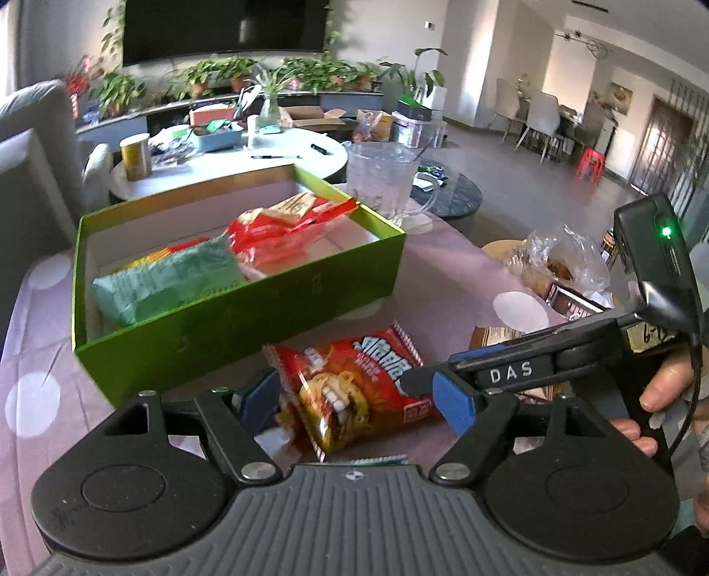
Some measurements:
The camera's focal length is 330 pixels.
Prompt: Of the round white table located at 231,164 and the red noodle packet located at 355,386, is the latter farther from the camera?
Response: no

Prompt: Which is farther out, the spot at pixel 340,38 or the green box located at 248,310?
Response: spot at pixel 340,38

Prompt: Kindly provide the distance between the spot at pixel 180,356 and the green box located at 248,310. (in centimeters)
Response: 6.0

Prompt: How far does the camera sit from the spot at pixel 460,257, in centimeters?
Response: 39.4

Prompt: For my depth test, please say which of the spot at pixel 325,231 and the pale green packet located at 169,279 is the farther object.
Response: spot at pixel 325,231

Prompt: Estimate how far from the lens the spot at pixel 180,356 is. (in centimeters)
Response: 20.4

